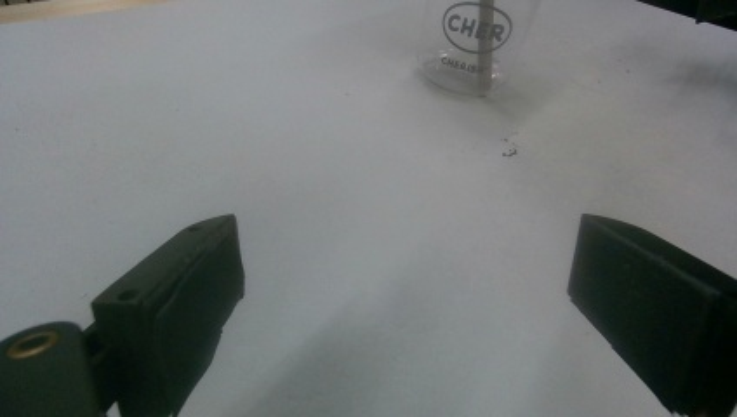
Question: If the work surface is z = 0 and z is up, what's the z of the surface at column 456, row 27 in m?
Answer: 0.049 metres

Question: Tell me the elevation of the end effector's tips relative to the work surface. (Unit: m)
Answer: 0.053 metres

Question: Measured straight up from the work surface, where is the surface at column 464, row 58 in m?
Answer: 0.032 metres

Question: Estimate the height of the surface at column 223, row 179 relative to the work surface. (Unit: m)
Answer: 0.000 metres

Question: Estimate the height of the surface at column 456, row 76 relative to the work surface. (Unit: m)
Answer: 0.018 metres

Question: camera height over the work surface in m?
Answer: 0.140 metres

